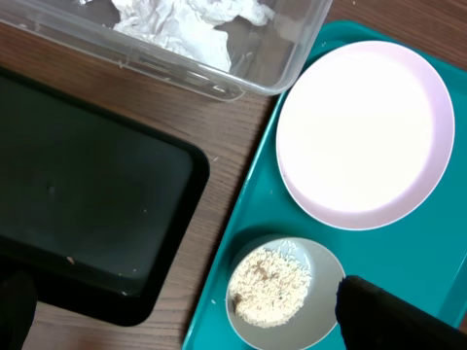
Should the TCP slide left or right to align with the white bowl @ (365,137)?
Right
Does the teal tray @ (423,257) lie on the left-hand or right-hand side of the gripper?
Right
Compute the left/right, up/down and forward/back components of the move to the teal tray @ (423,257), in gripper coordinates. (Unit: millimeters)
Right 274 millimeters, down 173 millimeters, forward 215 millimeters
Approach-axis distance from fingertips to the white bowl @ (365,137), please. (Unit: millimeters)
243 millimeters
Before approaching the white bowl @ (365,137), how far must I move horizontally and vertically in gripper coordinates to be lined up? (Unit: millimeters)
Right 186 millimeters, down 37 millimeters
